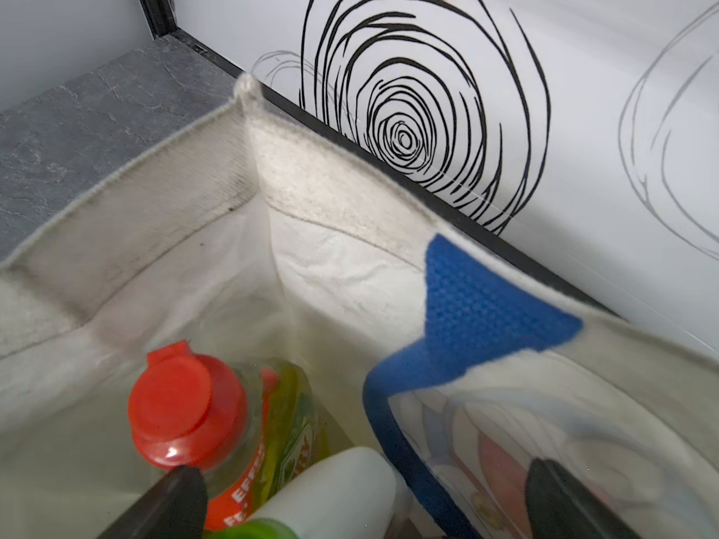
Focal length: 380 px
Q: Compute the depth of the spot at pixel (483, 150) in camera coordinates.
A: 37.6 cm
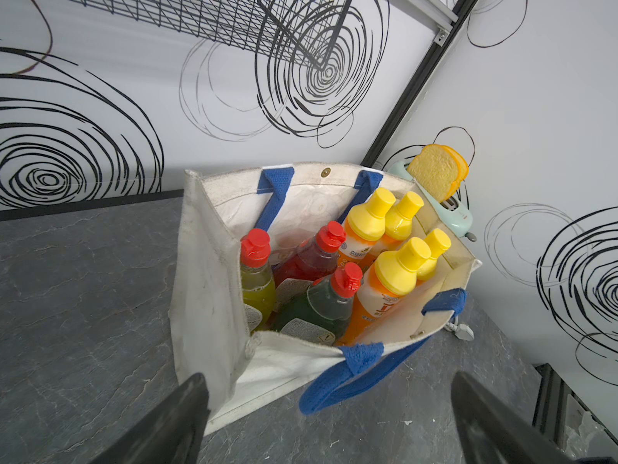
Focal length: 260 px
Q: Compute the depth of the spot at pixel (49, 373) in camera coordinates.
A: 29.3 cm
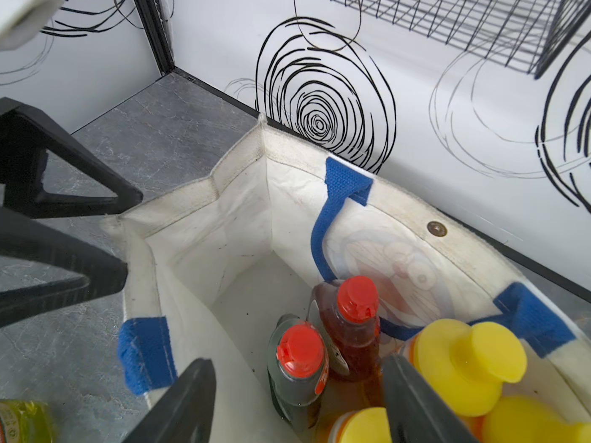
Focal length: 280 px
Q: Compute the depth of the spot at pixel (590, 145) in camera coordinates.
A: 33.2 cm
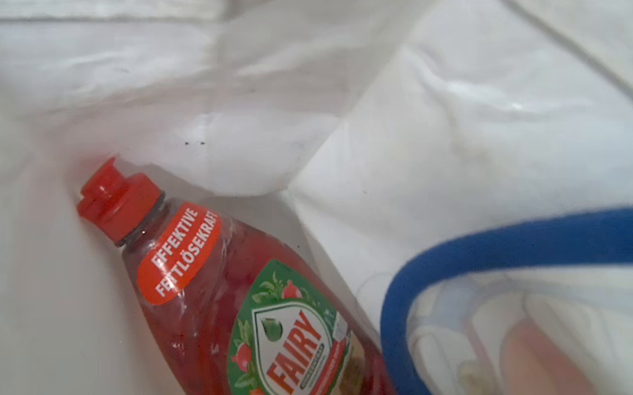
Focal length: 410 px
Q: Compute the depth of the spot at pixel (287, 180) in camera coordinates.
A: 19.9 cm
